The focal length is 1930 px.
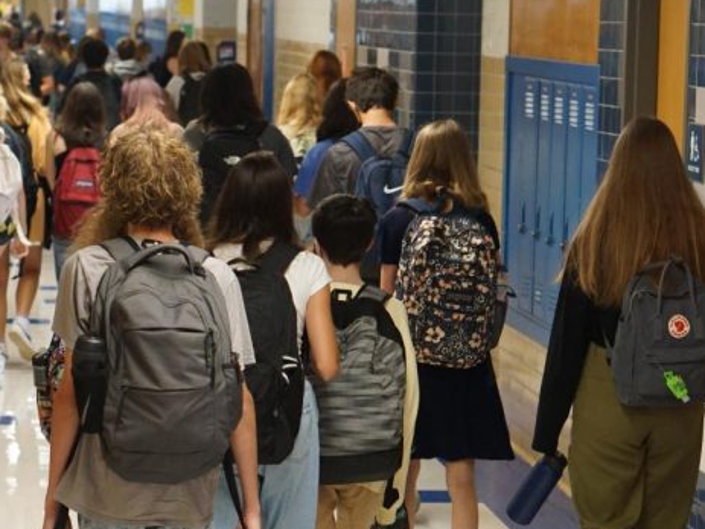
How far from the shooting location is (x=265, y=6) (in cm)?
1909

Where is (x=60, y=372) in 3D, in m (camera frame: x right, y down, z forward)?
(-0.62, 0.23, 4.06)

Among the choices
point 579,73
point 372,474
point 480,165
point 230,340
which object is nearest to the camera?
point 230,340

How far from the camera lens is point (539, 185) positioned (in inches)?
372

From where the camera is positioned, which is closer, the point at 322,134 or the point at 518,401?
the point at 322,134

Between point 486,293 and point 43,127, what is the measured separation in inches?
204

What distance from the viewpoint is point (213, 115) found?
7.83 meters

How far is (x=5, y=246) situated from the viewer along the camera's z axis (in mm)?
9838

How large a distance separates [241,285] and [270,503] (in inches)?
21.9

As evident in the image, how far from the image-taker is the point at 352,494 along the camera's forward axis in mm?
5005

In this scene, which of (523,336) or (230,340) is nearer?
(230,340)

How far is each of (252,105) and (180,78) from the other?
19.5 ft

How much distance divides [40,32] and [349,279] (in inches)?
878

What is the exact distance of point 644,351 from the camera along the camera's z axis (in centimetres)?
509

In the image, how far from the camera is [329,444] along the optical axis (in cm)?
486

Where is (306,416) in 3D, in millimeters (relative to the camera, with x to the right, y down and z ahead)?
(-109, 364, 4604)

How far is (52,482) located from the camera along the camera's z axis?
3.94 m

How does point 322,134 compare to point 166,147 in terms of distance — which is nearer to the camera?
point 166,147

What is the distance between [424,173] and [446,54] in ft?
18.3

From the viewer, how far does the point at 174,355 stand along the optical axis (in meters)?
3.83

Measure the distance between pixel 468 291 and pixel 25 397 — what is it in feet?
14.0

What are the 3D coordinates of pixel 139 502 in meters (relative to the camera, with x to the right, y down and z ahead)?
(-0.43, 0.48, 3.90)

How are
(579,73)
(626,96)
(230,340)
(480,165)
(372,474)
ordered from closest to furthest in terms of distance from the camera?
(230,340) → (372,474) → (626,96) → (579,73) → (480,165)
